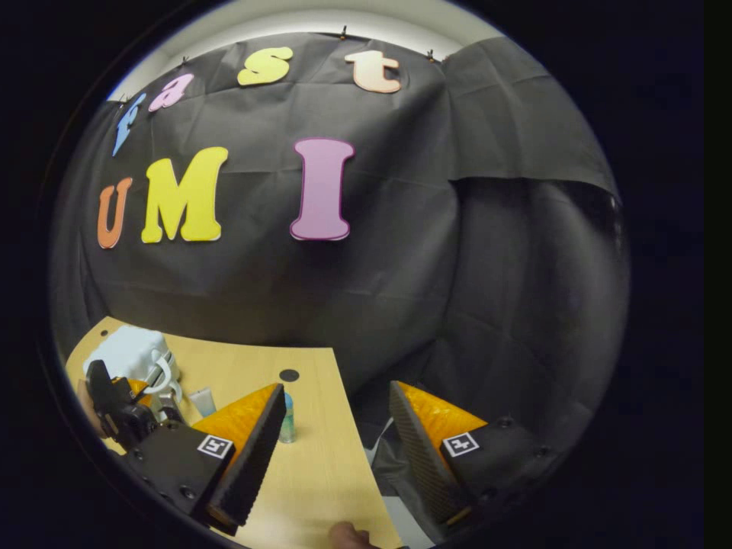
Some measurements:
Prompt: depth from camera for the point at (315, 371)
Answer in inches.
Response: about 21.5 inches

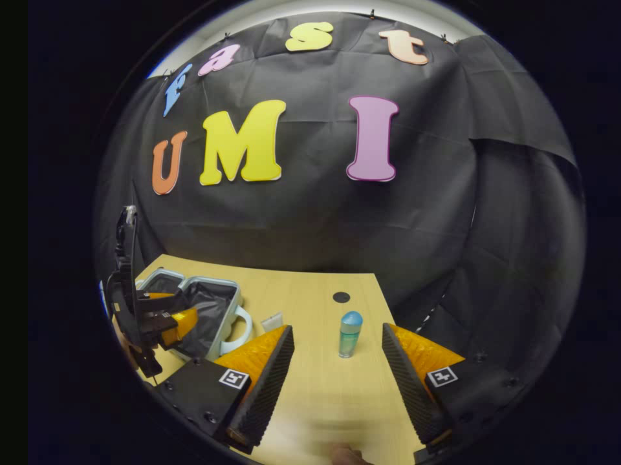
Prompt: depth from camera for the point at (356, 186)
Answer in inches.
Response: about 21.7 inches

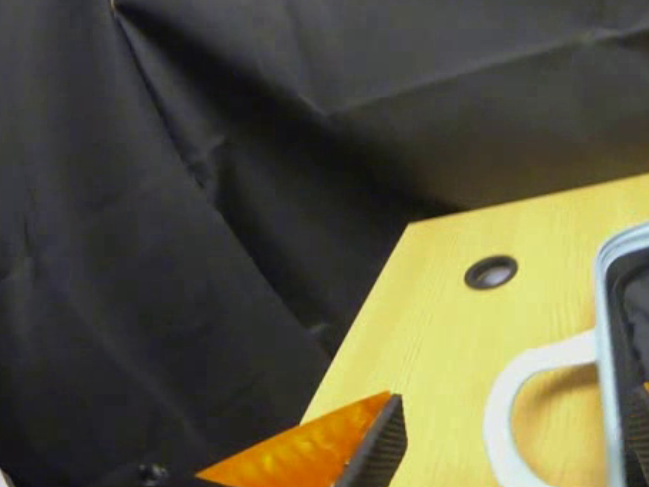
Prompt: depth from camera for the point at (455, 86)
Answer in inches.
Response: about 17.6 inches

